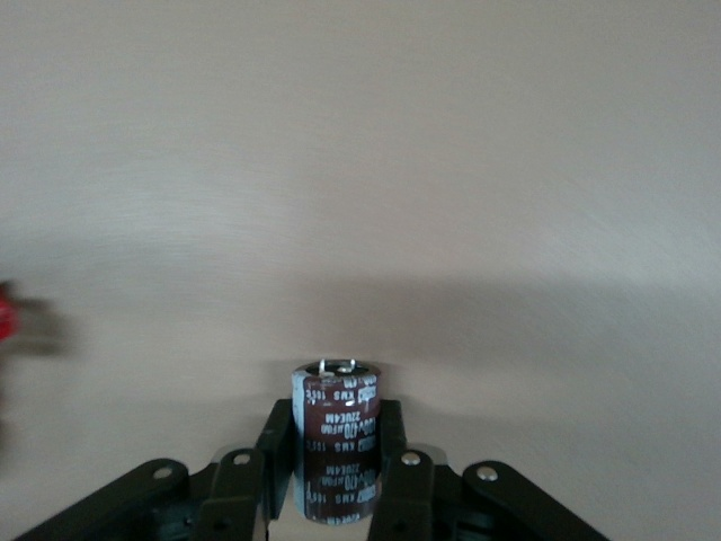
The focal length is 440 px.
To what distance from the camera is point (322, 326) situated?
166mm

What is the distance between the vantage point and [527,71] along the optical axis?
0.540 feet

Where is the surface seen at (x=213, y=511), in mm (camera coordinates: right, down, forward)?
(-31, 49, 89)

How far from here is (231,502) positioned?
93 mm

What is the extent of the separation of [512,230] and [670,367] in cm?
8.2

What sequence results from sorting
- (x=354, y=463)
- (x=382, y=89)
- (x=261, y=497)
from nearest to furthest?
(x=261, y=497) → (x=354, y=463) → (x=382, y=89)

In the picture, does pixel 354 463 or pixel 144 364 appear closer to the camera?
pixel 354 463

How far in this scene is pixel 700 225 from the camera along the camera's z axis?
16.6 cm

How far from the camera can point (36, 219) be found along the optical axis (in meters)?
0.16

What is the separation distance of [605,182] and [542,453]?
0.11 meters

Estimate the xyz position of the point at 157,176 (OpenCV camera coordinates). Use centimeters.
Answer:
(-7.8, -3.7, 16.4)

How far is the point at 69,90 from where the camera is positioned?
0.16 meters

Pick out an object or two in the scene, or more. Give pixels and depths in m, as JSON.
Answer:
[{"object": "electrolytic capacitor", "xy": [336, 443], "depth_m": 0.134}]

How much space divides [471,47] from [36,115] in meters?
0.17

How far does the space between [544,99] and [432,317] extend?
0.09 meters

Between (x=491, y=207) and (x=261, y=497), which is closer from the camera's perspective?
(x=261, y=497)

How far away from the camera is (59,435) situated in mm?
166

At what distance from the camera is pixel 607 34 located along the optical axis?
165mm
